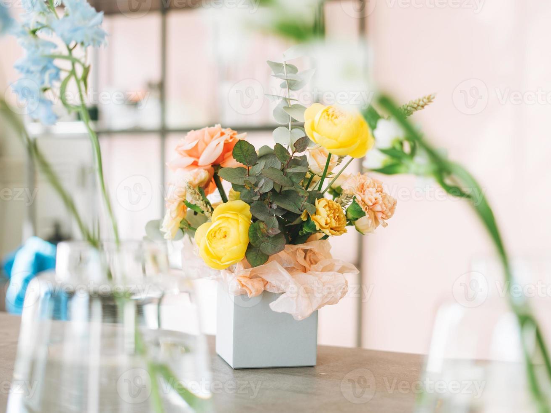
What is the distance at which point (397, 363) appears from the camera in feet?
2.57

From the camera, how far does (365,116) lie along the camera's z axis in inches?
19.4

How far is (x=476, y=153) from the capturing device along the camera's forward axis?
2311 millimetres

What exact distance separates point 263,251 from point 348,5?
1997mm

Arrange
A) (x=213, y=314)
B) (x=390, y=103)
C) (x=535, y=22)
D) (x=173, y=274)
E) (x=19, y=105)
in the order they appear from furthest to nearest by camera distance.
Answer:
(x=213, y=314), (x=535, y=22), (x=19, y=105), (x=173, y=274), (x=390, y=103)

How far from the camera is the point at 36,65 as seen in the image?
1.61 ft

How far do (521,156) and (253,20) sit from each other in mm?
2184

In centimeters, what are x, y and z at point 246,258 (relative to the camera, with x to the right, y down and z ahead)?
(-4, 7, 68)

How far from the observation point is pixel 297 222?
692mm

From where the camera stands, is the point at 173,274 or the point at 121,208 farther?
the point at 121,208

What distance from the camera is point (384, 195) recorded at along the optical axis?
685mm

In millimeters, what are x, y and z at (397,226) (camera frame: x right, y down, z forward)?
(534, 87, 2385)

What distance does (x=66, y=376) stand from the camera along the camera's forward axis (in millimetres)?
362

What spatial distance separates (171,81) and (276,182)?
2.22m

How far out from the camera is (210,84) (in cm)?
266

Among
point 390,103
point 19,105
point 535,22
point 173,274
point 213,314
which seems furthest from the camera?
point 213,314

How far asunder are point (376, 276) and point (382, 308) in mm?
147

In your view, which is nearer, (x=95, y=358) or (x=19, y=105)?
(x=95, y=358)

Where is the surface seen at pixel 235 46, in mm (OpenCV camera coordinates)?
(-192, -760, 2594)

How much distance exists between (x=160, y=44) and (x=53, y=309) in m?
2.53

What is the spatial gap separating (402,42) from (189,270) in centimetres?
192

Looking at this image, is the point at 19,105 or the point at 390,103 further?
the point at 19,105

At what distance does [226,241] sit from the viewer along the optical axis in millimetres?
641
